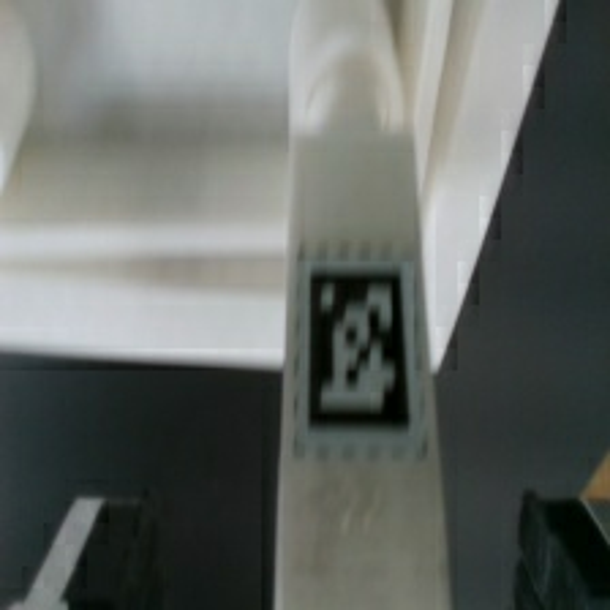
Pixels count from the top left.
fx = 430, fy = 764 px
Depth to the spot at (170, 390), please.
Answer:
194 millimetres.
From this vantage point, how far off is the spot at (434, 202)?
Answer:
133 millimetres.
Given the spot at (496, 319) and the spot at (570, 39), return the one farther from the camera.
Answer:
The spot at (496, 319).
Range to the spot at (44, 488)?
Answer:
215 millimetres.
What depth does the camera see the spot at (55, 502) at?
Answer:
220 millimetres.
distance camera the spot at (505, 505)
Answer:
256 millimetres.
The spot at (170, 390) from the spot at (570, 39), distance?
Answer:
175 millimetres.
